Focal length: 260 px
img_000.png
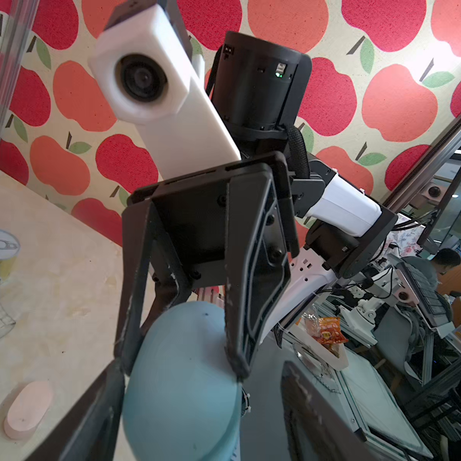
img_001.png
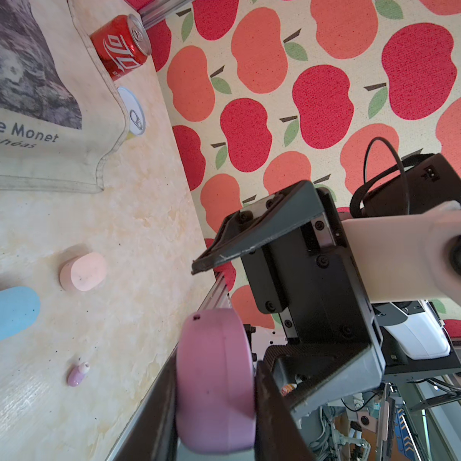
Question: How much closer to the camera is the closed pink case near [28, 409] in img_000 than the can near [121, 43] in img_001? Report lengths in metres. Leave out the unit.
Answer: 0.056

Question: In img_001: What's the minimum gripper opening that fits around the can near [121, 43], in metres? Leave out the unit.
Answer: 0.081

